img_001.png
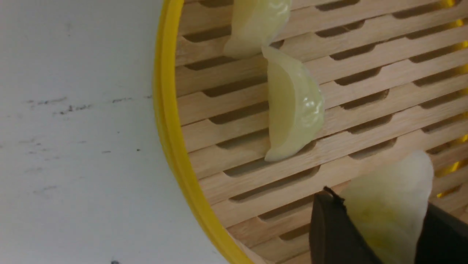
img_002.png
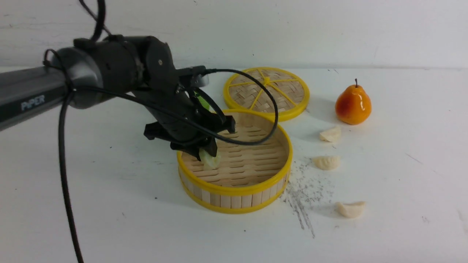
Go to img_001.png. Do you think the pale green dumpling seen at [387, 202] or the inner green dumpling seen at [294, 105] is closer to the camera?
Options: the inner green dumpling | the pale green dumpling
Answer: the pale green dumpling
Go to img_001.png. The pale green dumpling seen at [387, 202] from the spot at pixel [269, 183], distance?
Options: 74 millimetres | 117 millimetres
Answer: 74 millimetres
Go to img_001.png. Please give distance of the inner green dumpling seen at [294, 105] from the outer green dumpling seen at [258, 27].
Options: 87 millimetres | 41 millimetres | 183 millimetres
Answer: 41 millimetres
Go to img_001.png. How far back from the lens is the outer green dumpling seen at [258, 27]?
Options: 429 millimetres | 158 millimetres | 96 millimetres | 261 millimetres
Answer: 158 millimetres
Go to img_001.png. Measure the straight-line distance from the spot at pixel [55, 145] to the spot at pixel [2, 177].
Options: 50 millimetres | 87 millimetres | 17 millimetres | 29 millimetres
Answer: 29 millimetres
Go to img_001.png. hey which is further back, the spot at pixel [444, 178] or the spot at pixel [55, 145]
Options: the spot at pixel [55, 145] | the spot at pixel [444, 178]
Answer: the spot at pixel [444, 178]
